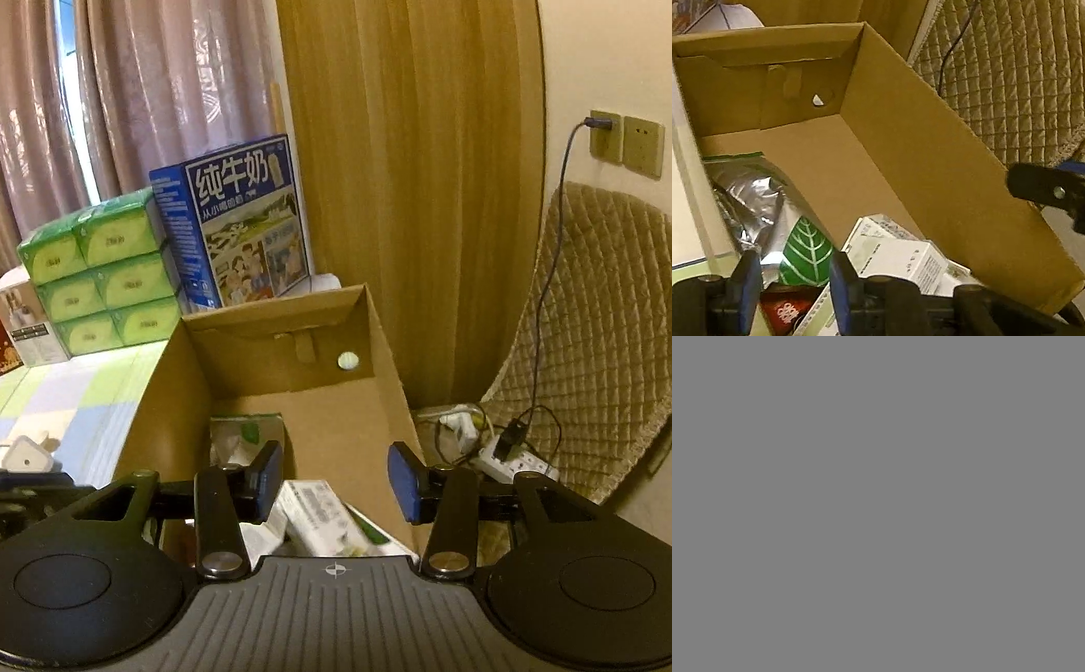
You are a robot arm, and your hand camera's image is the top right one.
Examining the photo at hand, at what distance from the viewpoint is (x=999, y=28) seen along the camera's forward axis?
0.740m

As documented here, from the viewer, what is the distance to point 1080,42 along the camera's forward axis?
62.1 cm

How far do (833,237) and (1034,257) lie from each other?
0.185 m

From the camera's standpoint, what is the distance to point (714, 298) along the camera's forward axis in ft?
0.316

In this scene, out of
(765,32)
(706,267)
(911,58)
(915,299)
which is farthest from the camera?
(911,58)

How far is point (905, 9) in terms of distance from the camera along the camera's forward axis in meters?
0.910

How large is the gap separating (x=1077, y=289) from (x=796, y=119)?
0.347 m

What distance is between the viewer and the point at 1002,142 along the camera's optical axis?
30.43 inches

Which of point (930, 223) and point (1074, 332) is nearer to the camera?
point (1074, 332)

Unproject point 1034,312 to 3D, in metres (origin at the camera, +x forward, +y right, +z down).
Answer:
(0.086, 0.037, 0.032)

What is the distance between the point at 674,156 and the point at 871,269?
25.4cm

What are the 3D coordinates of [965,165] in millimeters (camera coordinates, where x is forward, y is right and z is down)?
(349, 75, -2)

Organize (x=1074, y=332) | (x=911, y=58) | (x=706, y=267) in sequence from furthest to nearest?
(x=911, y=58), (x=706, y=267), (x=1074, y=332)

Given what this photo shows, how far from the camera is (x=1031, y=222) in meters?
0.298

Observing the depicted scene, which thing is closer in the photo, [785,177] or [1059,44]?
[785,177]

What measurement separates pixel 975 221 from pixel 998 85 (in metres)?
0.484

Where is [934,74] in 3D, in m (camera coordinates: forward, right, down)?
(0.852, 0.123, -0.194)

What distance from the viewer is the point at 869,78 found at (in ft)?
1.443

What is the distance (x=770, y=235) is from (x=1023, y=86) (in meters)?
0.585

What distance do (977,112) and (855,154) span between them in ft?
1.377

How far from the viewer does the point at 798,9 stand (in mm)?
729

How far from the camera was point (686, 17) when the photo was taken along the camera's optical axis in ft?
1.737

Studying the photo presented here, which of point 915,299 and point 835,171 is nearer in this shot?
point 915,299
